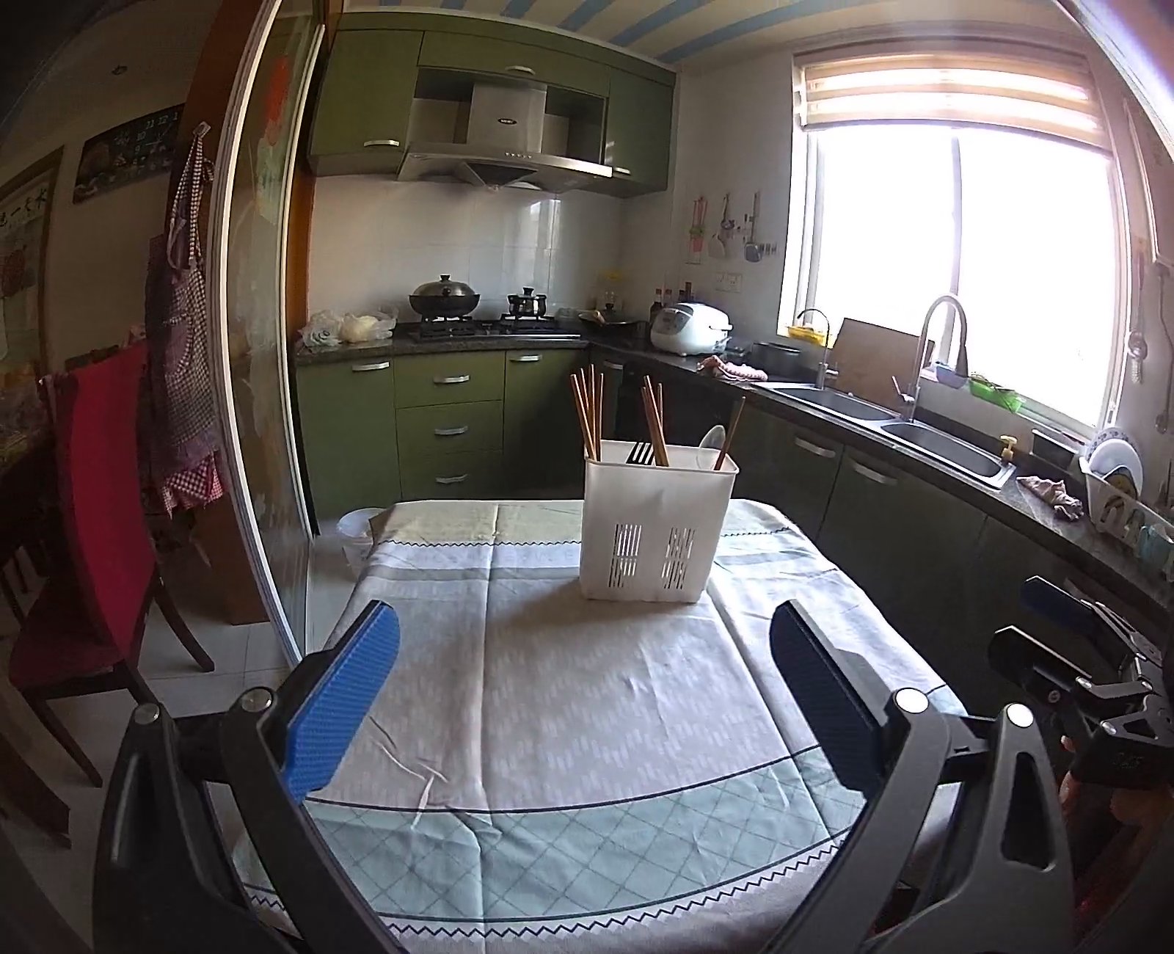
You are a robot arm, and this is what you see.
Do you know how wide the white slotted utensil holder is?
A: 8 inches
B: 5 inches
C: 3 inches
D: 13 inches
B
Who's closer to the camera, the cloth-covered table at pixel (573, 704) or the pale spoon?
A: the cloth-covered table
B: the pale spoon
A
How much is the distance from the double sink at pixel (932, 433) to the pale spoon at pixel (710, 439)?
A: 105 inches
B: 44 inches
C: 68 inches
B
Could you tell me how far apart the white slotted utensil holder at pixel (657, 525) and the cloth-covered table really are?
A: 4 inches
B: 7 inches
B
